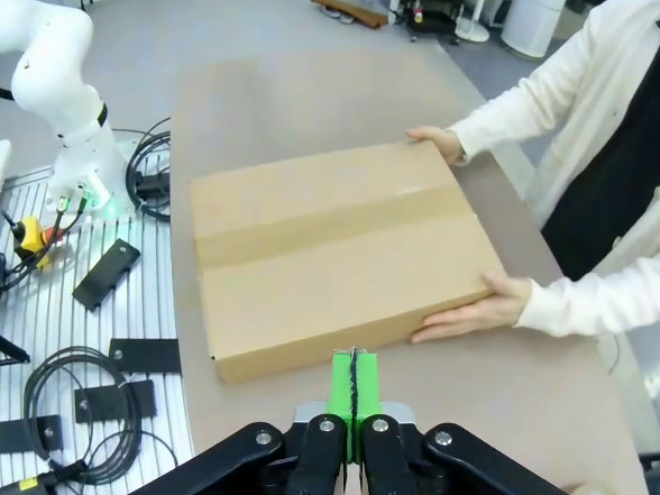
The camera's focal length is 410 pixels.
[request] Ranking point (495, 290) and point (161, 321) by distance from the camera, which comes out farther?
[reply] point (161, 321)
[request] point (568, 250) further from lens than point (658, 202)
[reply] yes
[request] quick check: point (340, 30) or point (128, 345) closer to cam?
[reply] point (128, 345)
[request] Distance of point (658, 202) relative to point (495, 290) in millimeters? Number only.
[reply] 265
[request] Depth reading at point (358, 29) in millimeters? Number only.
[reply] 2502
